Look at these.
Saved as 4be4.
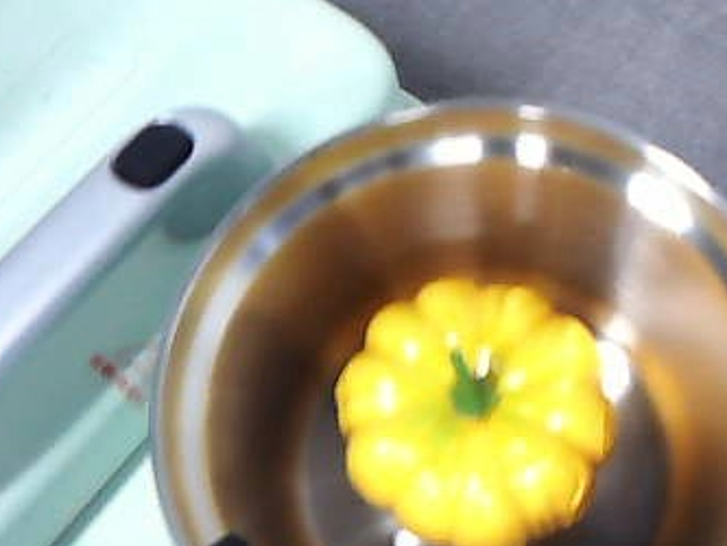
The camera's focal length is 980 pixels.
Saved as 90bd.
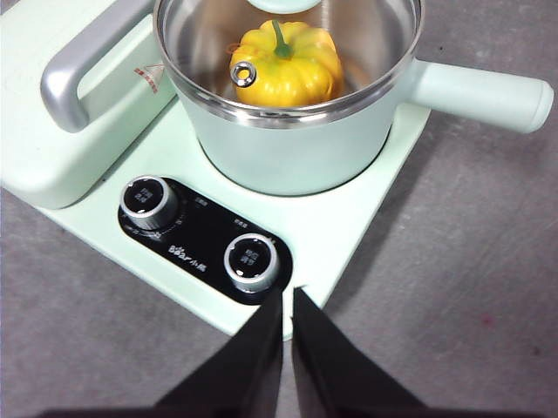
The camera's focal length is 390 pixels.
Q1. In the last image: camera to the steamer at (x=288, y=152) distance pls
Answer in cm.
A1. roughly 22.9cm

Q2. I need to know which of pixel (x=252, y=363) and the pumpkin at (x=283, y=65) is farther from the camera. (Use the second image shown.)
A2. the pumpkin at (x=283, y=65)

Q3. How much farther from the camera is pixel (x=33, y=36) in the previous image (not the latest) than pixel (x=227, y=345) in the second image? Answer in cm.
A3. 25.5cm

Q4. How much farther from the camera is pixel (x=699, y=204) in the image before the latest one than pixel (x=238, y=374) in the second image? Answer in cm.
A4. 16.4cm

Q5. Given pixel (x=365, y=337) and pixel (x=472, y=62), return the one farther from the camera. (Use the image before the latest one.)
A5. pixel (x=472, y=62)

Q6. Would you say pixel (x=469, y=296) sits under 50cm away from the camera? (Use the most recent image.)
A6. yes

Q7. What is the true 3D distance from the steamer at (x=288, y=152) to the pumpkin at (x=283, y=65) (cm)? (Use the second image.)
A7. roughly 7.3cm

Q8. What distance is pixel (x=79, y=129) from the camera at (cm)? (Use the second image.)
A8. roughly 26.9cm

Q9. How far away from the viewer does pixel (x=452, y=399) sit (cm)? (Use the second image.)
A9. roughly 26.7cm

